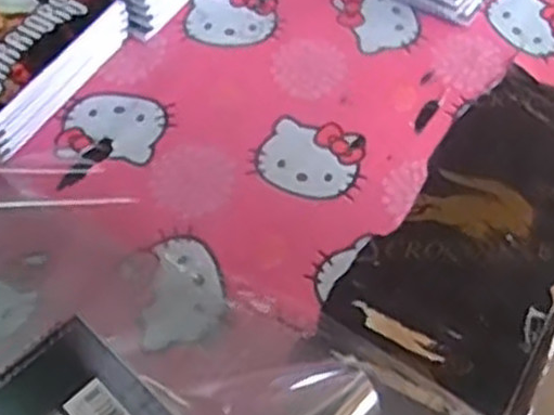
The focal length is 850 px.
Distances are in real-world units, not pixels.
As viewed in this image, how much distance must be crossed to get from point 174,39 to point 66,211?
200 mm

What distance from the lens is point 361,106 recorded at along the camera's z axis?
2.345 feet

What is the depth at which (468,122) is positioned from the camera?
0.703 m

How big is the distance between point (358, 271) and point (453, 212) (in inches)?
3.67

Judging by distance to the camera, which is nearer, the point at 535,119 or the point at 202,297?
the point at 202,297

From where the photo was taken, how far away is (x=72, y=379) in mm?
516

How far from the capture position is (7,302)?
613 mm

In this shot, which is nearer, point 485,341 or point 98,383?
point 98,383

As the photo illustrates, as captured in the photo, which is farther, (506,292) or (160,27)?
(160,27)

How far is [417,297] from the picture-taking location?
614mm

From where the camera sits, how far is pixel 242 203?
0.658 metres

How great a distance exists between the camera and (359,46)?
2.488 feet

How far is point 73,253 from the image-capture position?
62.7 centimetres

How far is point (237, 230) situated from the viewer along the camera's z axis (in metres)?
0.645

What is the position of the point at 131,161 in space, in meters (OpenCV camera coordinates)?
(-0.114, -0.036, 0.679)

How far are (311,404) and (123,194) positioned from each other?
0.713 feet

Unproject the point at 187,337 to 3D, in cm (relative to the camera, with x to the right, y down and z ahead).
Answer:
(-6.1, 8.9, 59.6)

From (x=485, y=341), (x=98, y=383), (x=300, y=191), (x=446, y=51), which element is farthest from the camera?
(x=446, y=51)

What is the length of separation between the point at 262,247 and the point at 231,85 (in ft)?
0.542

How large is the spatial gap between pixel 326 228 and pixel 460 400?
161 mm

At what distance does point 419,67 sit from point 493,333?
0.843 ft

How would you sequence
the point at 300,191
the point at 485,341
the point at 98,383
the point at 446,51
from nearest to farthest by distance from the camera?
the point at 98,383 → the point at 485,341 → the point at 300,191 → the point at 446,51

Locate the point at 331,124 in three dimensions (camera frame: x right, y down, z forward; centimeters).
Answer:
(4.5, -6.9, 69.9)
